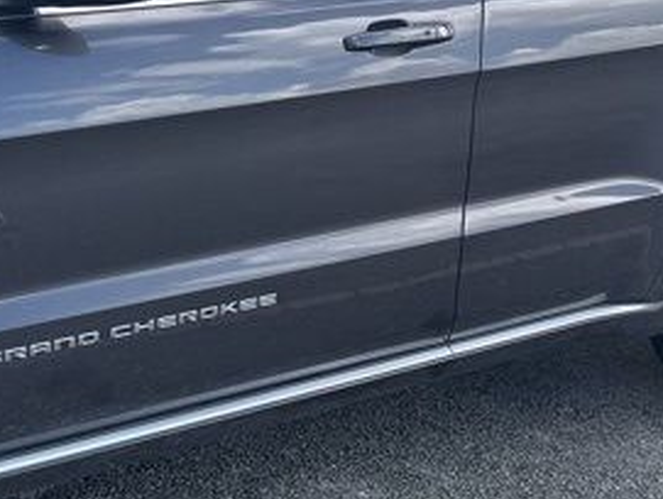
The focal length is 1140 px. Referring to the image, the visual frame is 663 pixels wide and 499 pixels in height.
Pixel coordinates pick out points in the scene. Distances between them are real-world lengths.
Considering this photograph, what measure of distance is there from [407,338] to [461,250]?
24 centimetres

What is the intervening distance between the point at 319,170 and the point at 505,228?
552mm

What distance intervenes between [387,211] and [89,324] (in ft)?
2.28

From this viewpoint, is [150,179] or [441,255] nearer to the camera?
[150,179]

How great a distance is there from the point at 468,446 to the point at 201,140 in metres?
1.41

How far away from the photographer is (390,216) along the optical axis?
2.48m

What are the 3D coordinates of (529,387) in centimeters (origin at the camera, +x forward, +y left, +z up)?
(354, -61, -43)

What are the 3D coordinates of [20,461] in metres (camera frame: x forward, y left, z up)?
(2.21, 0.60, -0.41)

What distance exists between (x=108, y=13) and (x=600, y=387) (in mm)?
2148

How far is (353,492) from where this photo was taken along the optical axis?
294 cm

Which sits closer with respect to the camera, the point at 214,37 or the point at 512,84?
the point at 214,37

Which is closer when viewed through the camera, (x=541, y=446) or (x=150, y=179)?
(x=150, y=179)

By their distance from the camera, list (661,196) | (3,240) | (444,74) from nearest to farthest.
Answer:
(3,240), (444,74), (661,196)

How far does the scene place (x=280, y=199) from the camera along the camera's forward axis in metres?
2.31

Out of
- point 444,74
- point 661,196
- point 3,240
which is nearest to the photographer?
point 3,240

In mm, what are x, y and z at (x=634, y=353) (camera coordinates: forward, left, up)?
(3811, -1011, -345)

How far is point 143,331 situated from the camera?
2.24 metres

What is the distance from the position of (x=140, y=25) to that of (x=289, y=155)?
404mm

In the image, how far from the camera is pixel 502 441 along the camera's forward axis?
3.22m

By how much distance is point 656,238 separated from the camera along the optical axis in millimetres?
2943

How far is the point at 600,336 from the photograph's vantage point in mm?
3019

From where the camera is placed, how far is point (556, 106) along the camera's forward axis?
262 cm

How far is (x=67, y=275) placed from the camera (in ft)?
6.98
